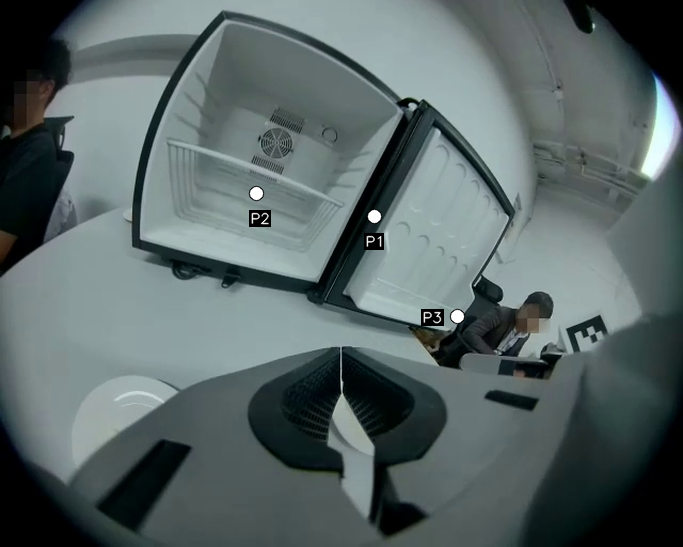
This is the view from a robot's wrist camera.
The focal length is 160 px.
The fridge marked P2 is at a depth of 40.0 centimetres.
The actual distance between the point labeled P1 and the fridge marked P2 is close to 34.2 centimetres.
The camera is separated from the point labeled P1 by 27.0 centimetres.
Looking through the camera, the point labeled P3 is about 37.7 centimetres away.
